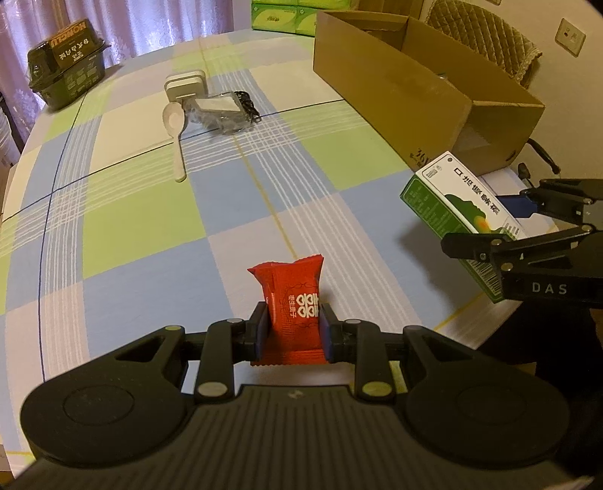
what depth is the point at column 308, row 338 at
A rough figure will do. approx. 14 centimetres
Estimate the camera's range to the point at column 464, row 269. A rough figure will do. approx. 26 centimetres
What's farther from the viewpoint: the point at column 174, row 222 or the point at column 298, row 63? the point at column 298, row 63
